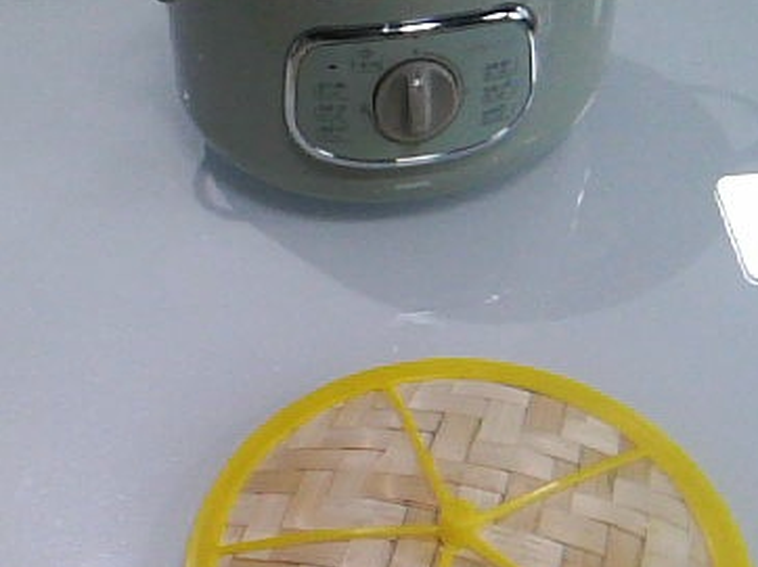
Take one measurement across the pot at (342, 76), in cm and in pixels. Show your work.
True size ≈ 22.2 cm
Edge pixels: (179, 78), (599, 78)
Size in pixels = 599 - 179 = 420 px
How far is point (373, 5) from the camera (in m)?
0.46
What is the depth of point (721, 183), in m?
0.55
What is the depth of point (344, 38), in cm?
47.3
